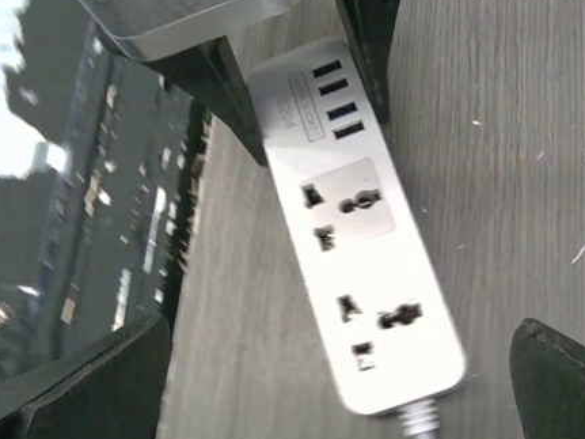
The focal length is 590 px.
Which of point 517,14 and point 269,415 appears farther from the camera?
point 517,14

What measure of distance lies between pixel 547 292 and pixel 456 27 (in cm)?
13.7

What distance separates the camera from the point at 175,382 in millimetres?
262

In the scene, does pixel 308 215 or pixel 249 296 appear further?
pixel 249 296

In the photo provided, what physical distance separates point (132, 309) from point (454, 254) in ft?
0.487

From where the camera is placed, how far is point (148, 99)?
1.011 feet

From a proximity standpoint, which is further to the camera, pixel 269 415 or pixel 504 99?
pixel 504 99

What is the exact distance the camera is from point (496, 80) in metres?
0.277

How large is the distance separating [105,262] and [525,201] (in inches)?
7.74

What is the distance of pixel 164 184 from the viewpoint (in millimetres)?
292

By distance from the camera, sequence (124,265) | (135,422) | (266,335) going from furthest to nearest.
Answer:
(124,265) → (266,335) → (135,422)

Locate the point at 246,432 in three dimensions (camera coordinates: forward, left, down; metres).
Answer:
(0.249, 0.019, 0.092)

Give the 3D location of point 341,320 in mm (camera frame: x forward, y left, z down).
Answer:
(223, -19, 39)

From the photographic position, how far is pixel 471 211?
0.852ft

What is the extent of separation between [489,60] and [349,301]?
14.2cm

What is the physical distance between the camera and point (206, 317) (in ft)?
0.879

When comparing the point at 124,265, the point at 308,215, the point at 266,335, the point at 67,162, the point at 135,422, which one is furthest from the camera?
the point at 67,162

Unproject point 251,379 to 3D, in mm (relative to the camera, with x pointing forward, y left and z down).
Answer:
(256, 17, 70)

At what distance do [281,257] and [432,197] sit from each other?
74 millimetres

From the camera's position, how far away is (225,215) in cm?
28.1

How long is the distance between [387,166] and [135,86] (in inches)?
5.80

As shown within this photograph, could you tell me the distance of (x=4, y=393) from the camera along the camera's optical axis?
9.9cm

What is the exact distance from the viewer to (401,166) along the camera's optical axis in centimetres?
27.3
